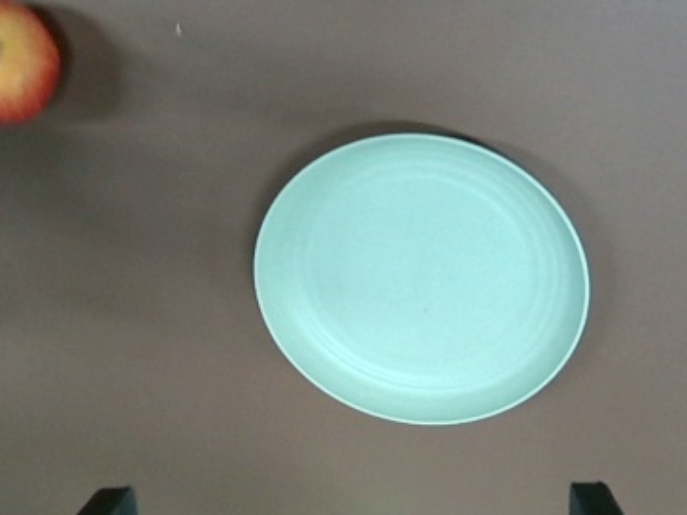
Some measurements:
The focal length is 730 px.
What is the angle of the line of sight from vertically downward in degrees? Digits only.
31

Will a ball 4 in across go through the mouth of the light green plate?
yes

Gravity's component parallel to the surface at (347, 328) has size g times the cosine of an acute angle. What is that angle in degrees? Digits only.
83

